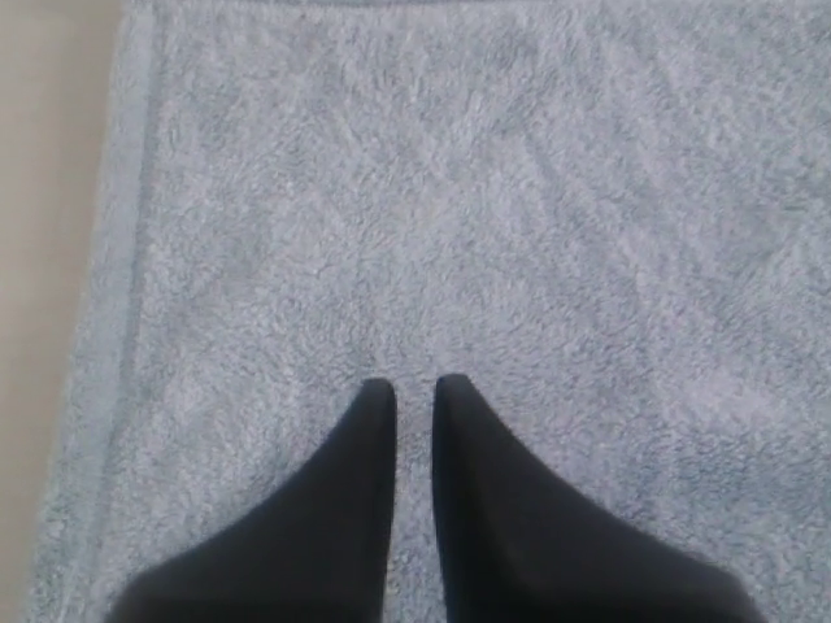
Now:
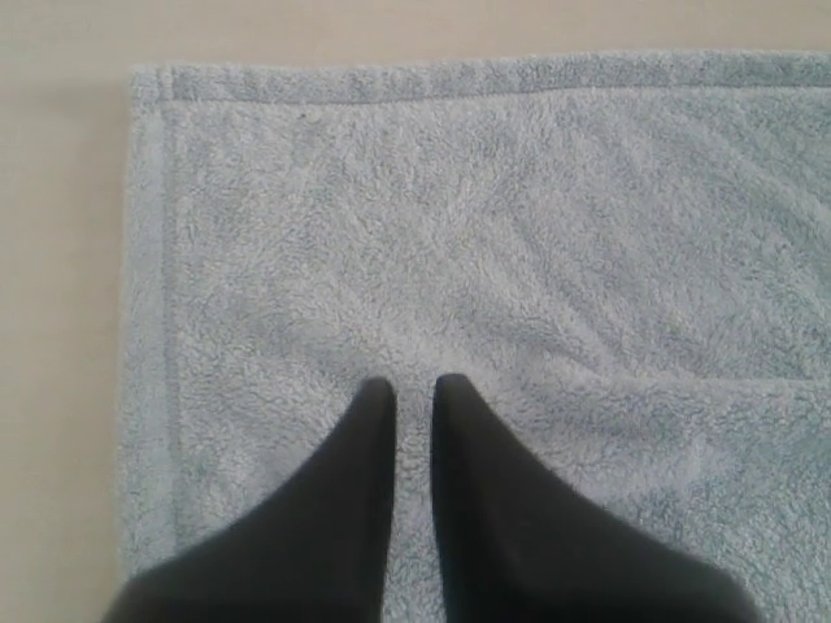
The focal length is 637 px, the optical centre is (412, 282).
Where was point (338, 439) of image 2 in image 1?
on the gripper
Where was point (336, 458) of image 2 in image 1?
on the gripper
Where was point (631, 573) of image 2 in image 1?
on the gripper
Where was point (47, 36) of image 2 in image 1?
out of view
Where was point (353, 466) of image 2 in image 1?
on the gripper
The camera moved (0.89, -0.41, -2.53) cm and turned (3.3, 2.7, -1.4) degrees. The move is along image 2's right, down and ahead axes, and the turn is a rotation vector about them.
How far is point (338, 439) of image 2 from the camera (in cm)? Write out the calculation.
Same point in image 1: it moves with the camera, so can't triangulate
Estimated depth ≈ 9.2 cm
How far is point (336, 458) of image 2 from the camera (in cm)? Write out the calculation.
Same point in image 1: it moves with the camera, so can't triangulate
Estimated depth ≈ 8.5 cm
